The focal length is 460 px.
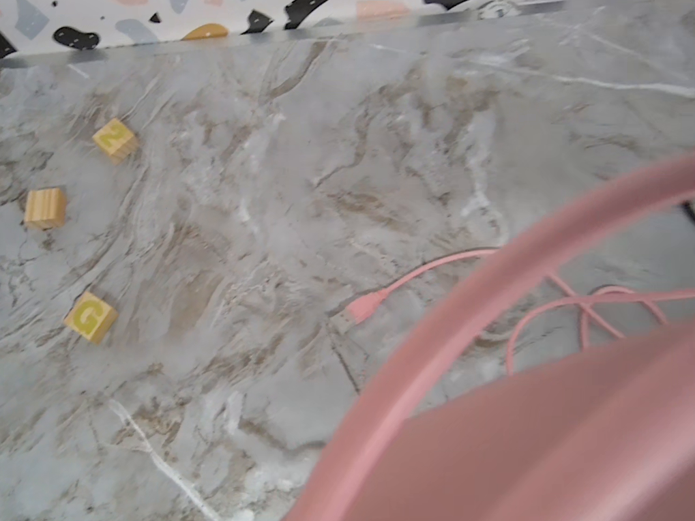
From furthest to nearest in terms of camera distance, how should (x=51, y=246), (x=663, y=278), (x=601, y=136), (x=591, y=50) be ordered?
(x=591, y=50) > (x=601, y=136) > (x=663, y=278) > (x=51, y=246)

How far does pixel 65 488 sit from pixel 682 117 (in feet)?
1.918

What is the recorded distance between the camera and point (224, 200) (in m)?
0.406

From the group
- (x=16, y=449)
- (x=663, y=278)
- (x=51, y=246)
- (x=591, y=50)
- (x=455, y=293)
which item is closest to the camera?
(x=455, y=293)

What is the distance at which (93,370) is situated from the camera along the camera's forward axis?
332 millimetres

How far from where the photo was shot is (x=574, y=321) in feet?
1.248

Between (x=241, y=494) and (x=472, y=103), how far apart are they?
37.7 centimetres

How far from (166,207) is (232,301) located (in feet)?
0.354

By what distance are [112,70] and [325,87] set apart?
222 millimetres

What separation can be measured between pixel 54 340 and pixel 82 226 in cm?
10.1

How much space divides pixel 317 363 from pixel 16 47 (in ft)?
1.539

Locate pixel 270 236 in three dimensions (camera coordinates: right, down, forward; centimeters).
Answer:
(-7.0, -1.7, 39.3)

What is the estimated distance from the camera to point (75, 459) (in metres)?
0.304

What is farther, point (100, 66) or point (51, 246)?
point (100, 66)

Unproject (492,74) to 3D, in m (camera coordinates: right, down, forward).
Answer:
(0.128, -0.159, 0.482)

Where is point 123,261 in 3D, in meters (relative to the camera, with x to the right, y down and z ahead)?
(-0.197, 0.001, 0.374)

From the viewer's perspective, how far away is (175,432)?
12.56 inches

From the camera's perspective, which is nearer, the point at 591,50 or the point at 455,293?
the point at 455,293

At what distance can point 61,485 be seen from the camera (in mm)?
295

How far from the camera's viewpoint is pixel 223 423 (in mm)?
325

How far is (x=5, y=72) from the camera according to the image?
1.492ft

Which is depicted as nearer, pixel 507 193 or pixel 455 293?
pixel 455 293

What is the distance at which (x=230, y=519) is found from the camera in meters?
0.298
